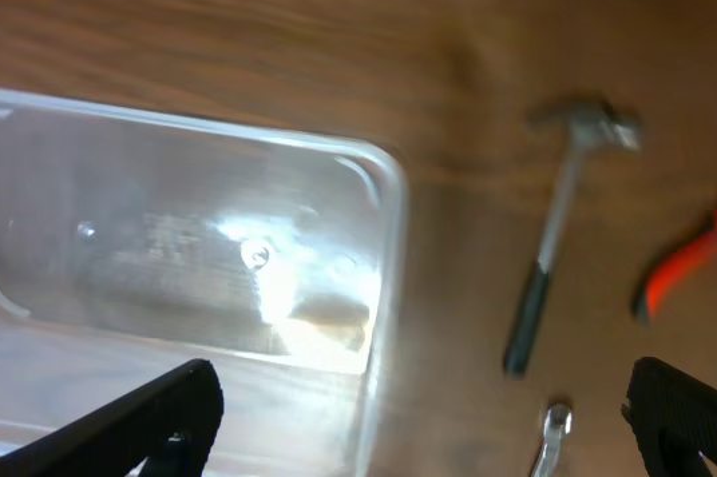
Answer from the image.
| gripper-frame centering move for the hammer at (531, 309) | Right: 7.5 centimetres / down: 9.2 centimetres |
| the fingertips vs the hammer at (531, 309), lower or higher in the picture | Lower |
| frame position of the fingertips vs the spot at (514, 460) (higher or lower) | Higher |
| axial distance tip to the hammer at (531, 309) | 16.9 centimetres |
